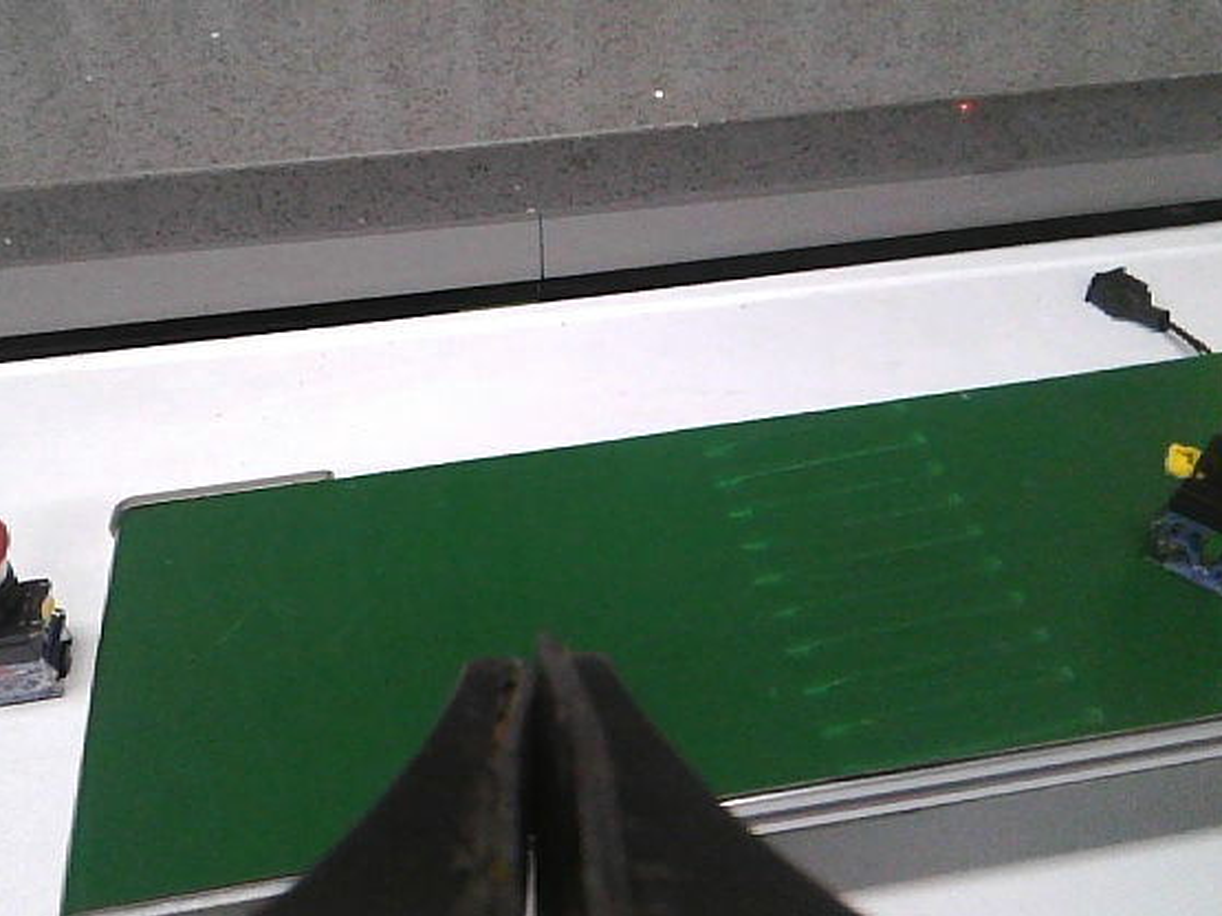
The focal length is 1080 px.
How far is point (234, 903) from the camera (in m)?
0.288
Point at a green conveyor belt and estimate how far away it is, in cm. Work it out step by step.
Location: (910, 582)
Edges: (93, 712), (1143, 532)
Size in the image = sqrt((1143 - 93)**2 + (712 - 532)**2) = 1065 px
Real size ~ 34.2 cm
Distance = focal length * real size / size in the image = 1080 * 34.2 / 1065 = 34.7 cm
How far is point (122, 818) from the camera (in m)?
0.306
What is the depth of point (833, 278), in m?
0.586
